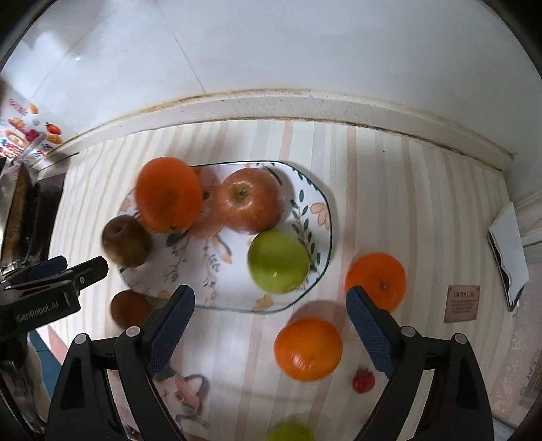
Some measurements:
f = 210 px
With pixel rows counted downward from the top edge, which has the smaller row number, the small strawberry at [363, 383] or the pale ledge at [305, 105]?
A: the small strawberry B: the pale ledge
B: the pale ledge

To touch the pale ledge at [305, 105], would the camera have to travel farther than the small strawberry at [363, 383] is from it?
A: no B: yes
B: yes

Does nudging the small strawberry at [363, 383] on its left side, as the camera sees it, move it farther or closer, relative to the red apple at [250, 200]?
A: closer B: farther
B: farther

Is it true that the small strawberry at [363, 383] is closer to the camera than the pale ledge at [305, 105]?
A: yes B: no
A: yes

